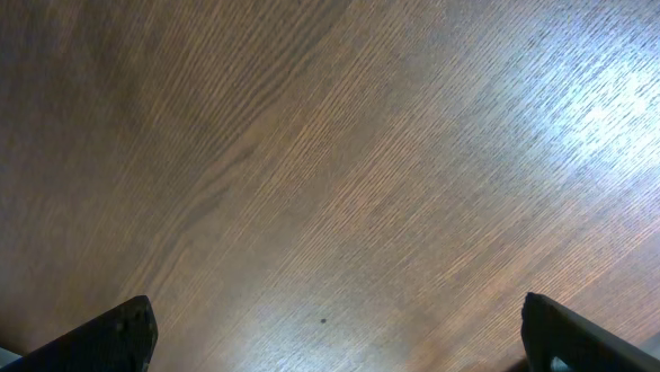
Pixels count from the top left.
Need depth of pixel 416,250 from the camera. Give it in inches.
about 11.6 in
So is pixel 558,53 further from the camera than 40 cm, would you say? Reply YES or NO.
NO
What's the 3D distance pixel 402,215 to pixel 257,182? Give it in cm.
about 11.3 cm
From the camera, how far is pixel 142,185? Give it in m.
about 0.278 m
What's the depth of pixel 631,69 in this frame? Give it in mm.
about 230 mm
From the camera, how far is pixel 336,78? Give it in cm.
about 24.0 cm
